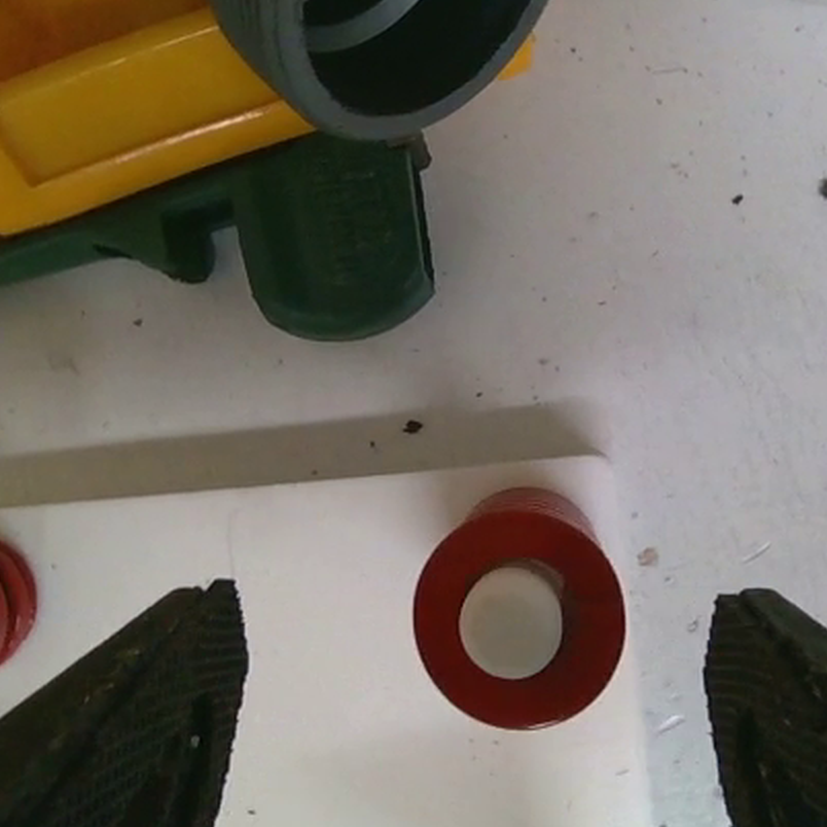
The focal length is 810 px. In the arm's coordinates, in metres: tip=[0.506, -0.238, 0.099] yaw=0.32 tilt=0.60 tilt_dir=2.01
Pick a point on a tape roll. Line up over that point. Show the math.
Tape roll: at (531, 529)
Where the gripper would land: (490, 621)
Gap right in the picture ≈ 0.005 m
Gap up in the picture ≈ 0.012 m
Picture right, in the arm's axes = (cos(yaw), sin(yaw)) = (cos(0.32), sin(0.32)) = (0.949, 0.315)
Picture up, in the arm's axes = (-sin(yaw), cos(yaw)) = (-0.315, 0.949)
Move = gap right × picture right + gap up × picture up = 0.005 × (0.949, 0.315) + 0.012 × (-0.315, 0.949) = (0.001, 0.013) m
Target = tip + move = (0.506, -0.238) + (0.001, 0.013) = (0.507, -0.225) m
Distance to move = √(0.001² + 0.013²) = 0.013 m
Lined up already (within 0.02 m)? 0.013 < 0.02, so yes
